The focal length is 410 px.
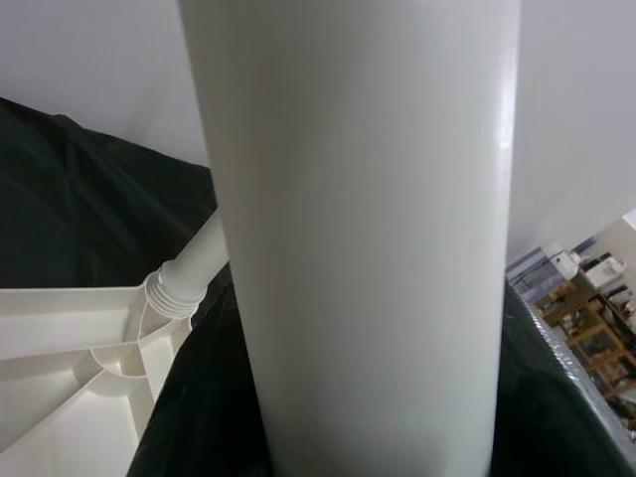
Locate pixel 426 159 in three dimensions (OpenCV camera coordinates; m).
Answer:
(0.013, -0.010, 0.050)

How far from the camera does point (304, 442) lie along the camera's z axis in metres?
0.056

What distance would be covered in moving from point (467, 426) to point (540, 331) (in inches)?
0.78

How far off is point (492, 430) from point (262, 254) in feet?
0.139

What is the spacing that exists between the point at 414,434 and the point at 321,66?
1.89 inches

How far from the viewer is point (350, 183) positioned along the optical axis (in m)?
0.050

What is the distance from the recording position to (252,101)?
1.96 inches

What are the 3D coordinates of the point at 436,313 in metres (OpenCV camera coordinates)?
(0.015, 0.010, 0.054)

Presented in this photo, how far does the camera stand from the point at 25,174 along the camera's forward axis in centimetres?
45.3

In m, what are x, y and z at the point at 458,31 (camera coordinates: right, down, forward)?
(0.015, -0.023, 0.046)

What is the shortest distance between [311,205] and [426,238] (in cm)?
1.6

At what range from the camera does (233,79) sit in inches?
1.97

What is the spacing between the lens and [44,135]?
49.5 centimetres

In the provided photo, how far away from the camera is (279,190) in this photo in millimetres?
53

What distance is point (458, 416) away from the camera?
0.055 m

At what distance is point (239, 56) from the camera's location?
48mm

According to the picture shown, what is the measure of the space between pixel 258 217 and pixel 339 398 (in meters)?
0.026

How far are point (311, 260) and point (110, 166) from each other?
562 mm
